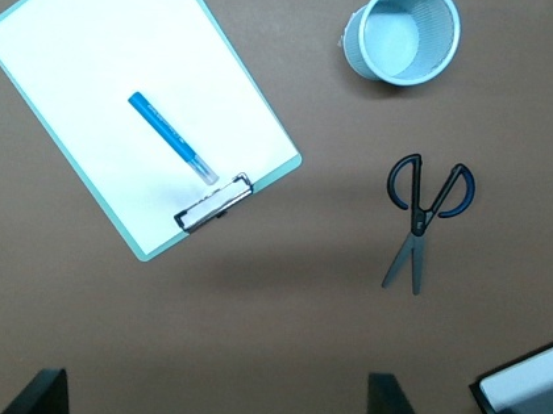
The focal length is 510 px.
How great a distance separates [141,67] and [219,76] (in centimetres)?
8.5

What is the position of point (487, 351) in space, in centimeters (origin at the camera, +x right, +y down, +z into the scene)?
(25.5, 17.5, 62.5)

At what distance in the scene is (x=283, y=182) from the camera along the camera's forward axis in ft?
1.889

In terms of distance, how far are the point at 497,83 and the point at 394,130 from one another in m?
0.121

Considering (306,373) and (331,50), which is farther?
(306,373)

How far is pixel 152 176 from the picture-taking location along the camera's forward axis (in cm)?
56.9

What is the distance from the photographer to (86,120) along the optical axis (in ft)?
1.818

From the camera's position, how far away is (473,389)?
0.624m

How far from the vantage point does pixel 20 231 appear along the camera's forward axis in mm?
581

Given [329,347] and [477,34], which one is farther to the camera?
[329,347]

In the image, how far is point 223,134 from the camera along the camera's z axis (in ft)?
1.839

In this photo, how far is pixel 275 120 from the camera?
0.559 meters

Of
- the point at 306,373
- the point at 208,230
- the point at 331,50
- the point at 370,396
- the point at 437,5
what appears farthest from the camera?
the point at 306,373

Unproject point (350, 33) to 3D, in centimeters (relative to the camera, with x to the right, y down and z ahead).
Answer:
(7.2, -16.9, 49.4)

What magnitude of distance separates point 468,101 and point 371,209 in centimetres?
15.7

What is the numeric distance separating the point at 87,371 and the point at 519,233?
0.541 m

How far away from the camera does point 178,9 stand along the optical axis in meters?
0.532

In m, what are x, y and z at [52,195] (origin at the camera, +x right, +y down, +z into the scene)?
(-0.257, -0.014, 0.572)

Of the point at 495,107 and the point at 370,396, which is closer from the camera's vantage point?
the point at 370,396

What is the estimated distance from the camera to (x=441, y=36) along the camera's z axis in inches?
18.76

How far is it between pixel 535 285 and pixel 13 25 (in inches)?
25.91

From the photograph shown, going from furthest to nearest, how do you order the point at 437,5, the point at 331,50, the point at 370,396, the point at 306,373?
the point at 306,373 > the point at 331,50 > the point at 437,5 > the point at 370,396

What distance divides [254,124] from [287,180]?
73 mm
